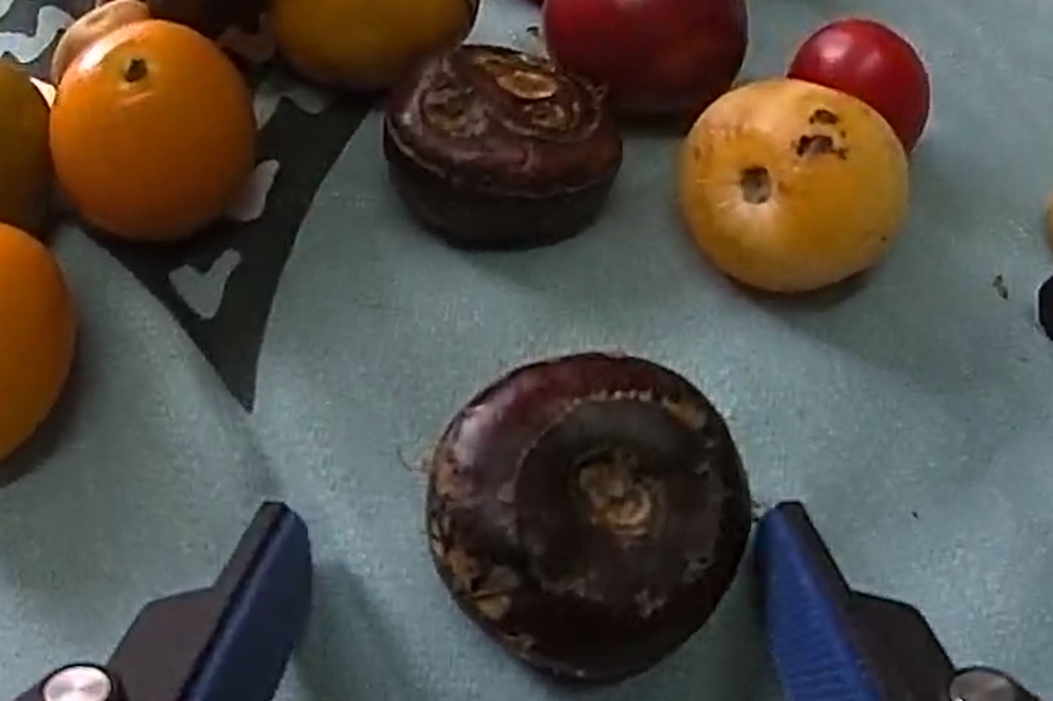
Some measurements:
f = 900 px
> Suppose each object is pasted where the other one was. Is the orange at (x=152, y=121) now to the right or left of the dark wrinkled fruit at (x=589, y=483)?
Right
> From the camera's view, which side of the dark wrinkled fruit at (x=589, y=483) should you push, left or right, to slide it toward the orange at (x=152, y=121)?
Right
